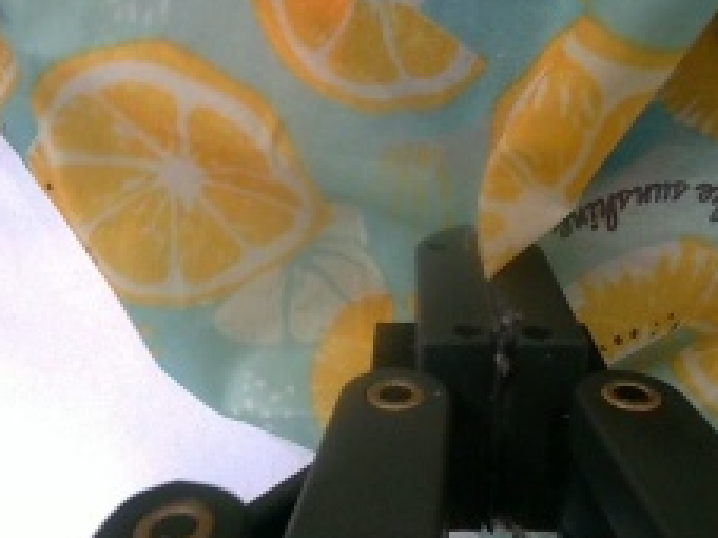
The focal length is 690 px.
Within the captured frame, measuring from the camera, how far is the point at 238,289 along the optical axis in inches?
4.83

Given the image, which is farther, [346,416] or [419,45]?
[419,45]

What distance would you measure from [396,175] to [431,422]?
0.065 m

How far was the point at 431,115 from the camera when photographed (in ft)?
0.401

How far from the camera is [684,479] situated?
5.9cm

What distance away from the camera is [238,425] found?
152 mm

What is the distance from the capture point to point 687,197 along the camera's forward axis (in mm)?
126

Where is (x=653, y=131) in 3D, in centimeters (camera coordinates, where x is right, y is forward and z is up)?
(5.5, 12.5, 2.6)

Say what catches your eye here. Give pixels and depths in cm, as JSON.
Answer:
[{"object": "bag", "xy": [175, 175], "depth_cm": 12.8}]

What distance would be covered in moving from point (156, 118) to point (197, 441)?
0.226 ft

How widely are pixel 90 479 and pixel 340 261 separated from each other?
0.245ft

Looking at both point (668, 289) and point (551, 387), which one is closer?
point (551, 387)

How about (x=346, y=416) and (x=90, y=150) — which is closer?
(x=346, y=416)

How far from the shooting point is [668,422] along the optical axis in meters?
0.067

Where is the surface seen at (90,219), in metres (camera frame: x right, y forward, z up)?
(-0.045, 0.119, 0.008)

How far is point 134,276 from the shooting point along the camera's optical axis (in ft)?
0.394

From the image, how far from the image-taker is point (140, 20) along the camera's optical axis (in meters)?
0.126

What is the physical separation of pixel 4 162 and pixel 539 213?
0.160m
